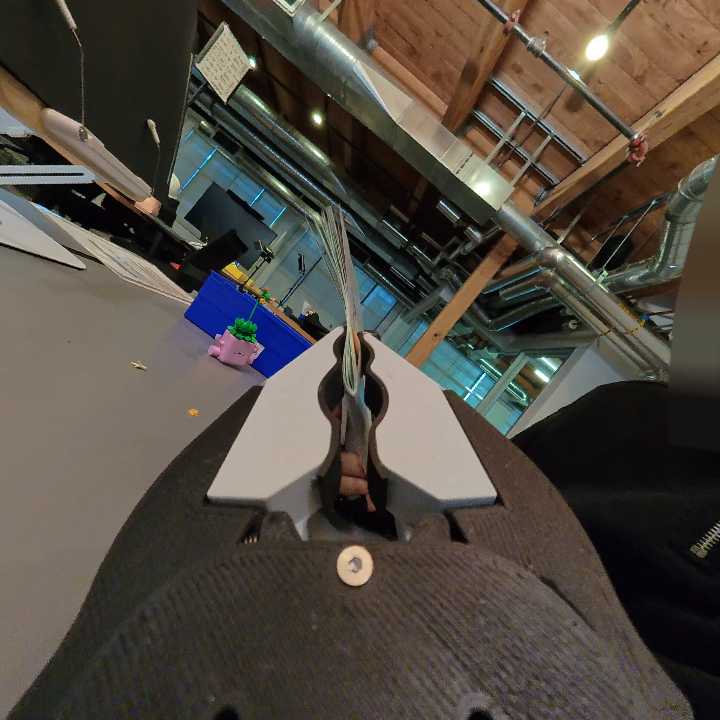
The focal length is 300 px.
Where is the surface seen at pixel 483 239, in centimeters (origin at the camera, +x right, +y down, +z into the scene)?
(128.1, -124.6, 312.2)

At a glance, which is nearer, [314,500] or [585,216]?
[314,500]

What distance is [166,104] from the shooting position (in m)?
0.46

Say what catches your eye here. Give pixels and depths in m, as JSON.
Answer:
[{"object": "grey worktop", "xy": [78, 389], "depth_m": 0.209}, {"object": "wooden plank ceiling", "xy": [448, 66], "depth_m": 2.752}, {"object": "booklet", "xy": [342, 280], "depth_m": 0.124}]

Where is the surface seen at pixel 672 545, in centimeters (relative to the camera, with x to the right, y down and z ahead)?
(23.0, 13.6, 22.2)

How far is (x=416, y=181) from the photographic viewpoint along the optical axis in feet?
13.23

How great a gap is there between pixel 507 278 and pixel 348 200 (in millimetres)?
3000

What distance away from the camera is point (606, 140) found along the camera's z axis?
240.1 centimetres

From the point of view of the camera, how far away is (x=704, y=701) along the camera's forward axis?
0.17 metres

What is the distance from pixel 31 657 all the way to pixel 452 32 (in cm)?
378.8

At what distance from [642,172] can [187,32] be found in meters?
3.33

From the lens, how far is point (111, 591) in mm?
50

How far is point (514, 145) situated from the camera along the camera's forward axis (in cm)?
286.9

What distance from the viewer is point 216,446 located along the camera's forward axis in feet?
0.25

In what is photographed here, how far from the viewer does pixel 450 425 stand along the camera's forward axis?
8.3 cm

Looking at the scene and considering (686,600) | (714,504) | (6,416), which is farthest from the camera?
(714,504)

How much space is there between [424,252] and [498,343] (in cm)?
182.8

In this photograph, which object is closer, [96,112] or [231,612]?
[231,612]
